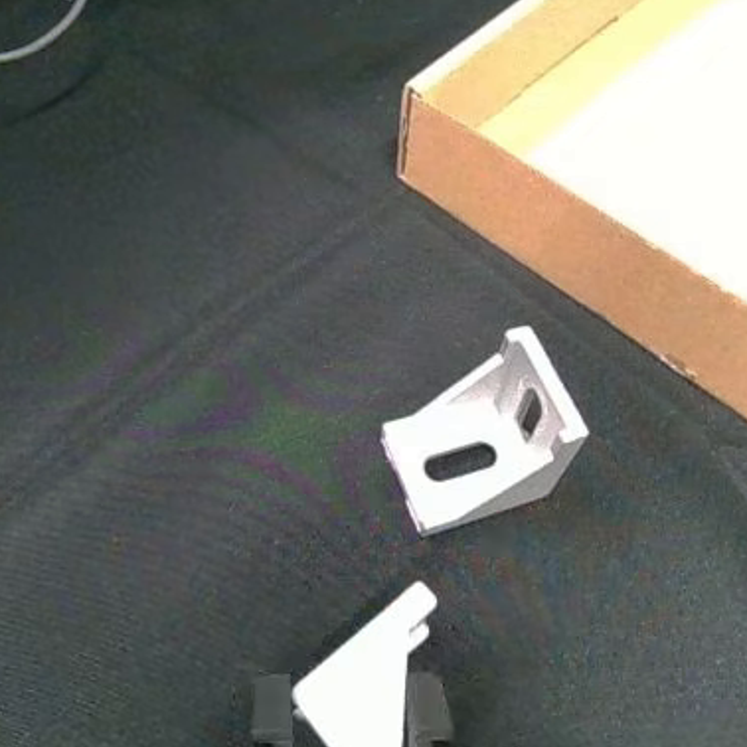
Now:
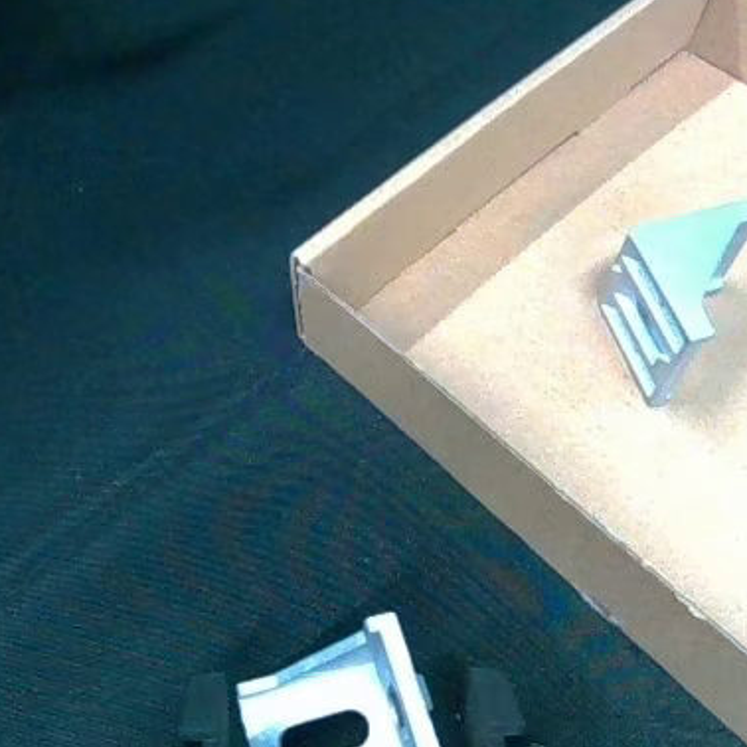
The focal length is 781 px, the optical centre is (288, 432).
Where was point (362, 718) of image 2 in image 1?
[490, 448]
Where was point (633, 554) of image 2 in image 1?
[713, 285]
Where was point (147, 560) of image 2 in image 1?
[290, 345]
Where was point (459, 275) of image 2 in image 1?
[528, 128]
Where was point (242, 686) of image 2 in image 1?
[387, 426]
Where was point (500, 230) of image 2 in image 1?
[559, 93]
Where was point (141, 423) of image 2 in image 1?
[270, 244]
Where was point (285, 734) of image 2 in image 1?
[426, 462]
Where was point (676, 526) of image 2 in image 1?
hidden
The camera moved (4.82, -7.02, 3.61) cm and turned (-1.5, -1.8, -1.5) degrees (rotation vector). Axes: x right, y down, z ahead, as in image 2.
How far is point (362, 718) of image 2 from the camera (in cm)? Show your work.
Same point in image 1: (490, 448)
Lens distortion: small
Corrected for the turn = (490, 448) rotated by (1.5, 1.8, 1.5) degrees = (516, 433)
Shift in y = 433 - 718 = -285 px
Pixels from centre = 433 - 432 = 1 px
Depth = (focal length × move down - pixels from centre × move ahead) / shift = (781 × (-7.02) - 1 × 3.61) / (-285) = (-5482.62 - 3.61) / (-285) = -5486.23 / (-285) = 19.2 cm
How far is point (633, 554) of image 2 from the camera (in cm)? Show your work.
Same point in image 1: (713, 285)
Lens distortion: small
Corrected for the turn = (713, 285) rotated by (1.5, 1.8, 1.5) degrees = (752, 273)
Shift in y = 273 - 554 = -281 px
Pixels from centre = 273 - 432 = -159 px
Depth = (focal length × move down - pixels from centre × move ahead) / shift = (781 × (-7.02) - (-159) × 3.61) / (-281) = (-5482.62 - (-573.99)) / (-281) = -4908.63 / (-281) = 17.5 cm
